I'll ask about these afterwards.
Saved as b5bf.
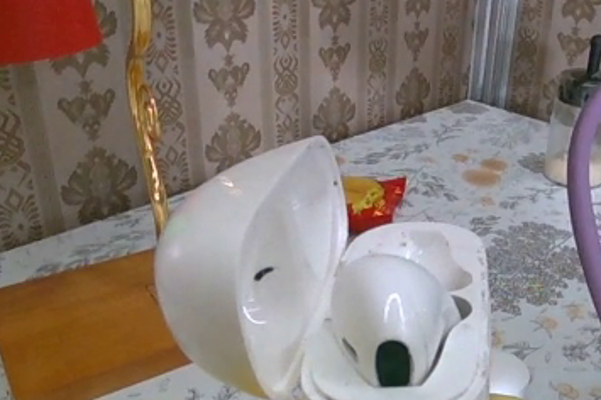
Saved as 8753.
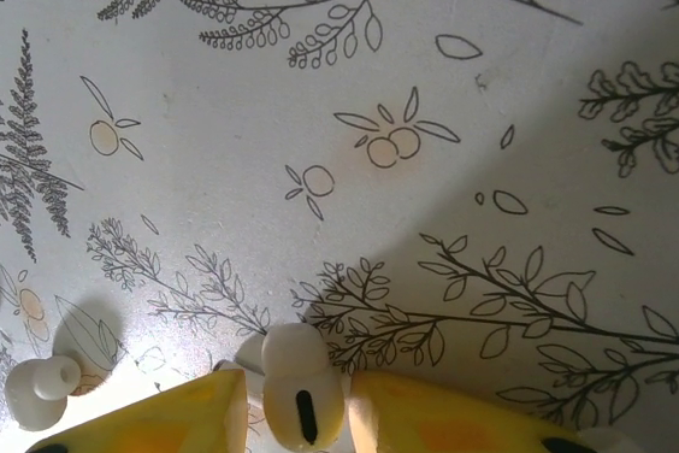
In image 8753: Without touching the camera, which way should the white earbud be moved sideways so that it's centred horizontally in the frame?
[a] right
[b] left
[a]
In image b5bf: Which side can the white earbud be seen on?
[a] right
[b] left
[a]
